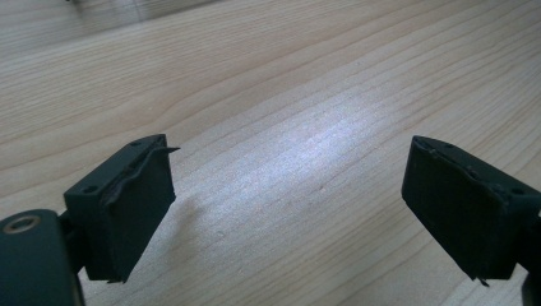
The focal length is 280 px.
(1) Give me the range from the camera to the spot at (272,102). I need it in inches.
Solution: 5.8
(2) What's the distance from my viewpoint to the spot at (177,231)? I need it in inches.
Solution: 4.5
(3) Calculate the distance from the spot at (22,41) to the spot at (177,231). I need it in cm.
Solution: 13.8
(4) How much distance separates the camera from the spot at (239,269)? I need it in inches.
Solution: 4.4
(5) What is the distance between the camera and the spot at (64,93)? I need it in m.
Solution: 0.138
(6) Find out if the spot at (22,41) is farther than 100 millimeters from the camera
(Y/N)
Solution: Y
